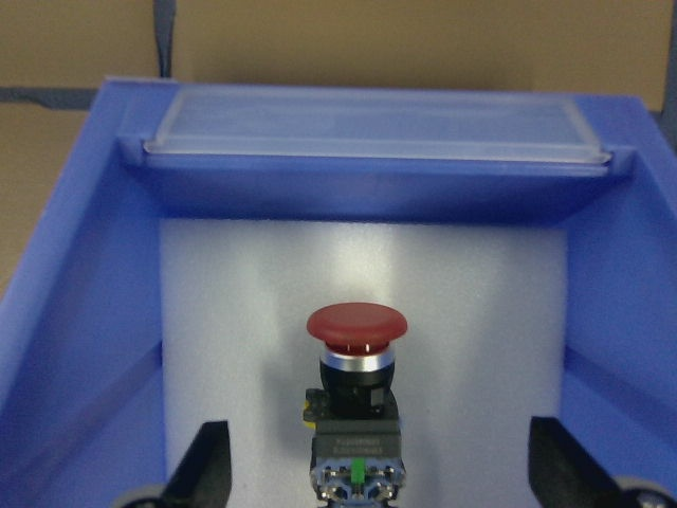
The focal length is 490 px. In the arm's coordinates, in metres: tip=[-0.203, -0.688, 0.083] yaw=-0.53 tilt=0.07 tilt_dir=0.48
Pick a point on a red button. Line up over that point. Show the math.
Red button: at (355, 328)
Spot straight below the gripper: (371, 409)
Offset right in the picture ≈ -0.005 m
Offset up in the picture ≈ 0.030 m
Picture right, in the arm's axes = (cos(yaw), sin(yaw)) = (cos(-0.53), sin(-0.53)) = (0.863, -0.506)
Picture up, in the arm's axes = (-sin(yaw), cos(yaw)) = (0.506, 0.863)
Move = offset right × picture right + offset up × picture up = -0.005 × (0.863, -0.506) + 0.030 × (0.506, 0.863) = (0.011, 0.028) m
Target = tip + move = (-0.203, -0.688) + (0.011, 0.028) = (-0.192, -0.660) m
Distance to move = √(0.011² + 0.028²) = 0.030 m
Lined up before moving (within 0.02 m)? 0.030 ≥ 0.02, so no
